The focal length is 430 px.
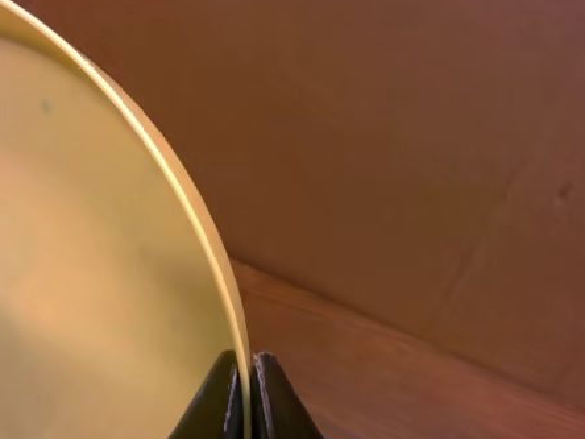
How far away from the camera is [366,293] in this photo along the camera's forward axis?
562 millimetres

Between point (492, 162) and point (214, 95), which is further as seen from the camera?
point (214, 95)

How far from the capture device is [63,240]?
114 mm

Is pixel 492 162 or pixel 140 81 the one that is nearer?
pixel 492 162

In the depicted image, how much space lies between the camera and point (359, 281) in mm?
559

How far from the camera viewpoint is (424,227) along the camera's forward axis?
1.595ft

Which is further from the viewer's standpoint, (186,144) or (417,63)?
(186,144)

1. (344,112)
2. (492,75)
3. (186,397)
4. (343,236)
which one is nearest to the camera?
(186,397)

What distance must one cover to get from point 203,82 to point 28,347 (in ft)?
1.409

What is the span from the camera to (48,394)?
132mm

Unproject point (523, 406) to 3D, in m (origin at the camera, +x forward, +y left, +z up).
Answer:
(0.495, -0.251, -0.205)

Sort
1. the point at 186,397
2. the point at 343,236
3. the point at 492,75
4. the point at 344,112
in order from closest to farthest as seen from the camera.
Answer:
the point at 186,397 < the point at 492,75 < the point at 344,112 < the point at 343,236

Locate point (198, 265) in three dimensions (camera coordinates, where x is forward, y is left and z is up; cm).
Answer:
(10.1, 2.3, -1.1)

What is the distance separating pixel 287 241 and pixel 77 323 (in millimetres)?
457

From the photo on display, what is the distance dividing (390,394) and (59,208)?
45.0cm

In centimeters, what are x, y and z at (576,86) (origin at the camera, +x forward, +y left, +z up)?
(37.3, -22.9, 10.9)

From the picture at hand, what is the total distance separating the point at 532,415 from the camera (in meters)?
0.488

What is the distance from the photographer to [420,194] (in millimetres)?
469

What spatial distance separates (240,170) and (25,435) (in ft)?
1.418

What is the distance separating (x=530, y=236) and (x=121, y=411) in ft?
1.419

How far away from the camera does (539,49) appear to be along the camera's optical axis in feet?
1.210

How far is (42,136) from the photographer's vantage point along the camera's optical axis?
0.348ft

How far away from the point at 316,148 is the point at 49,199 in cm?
39.7
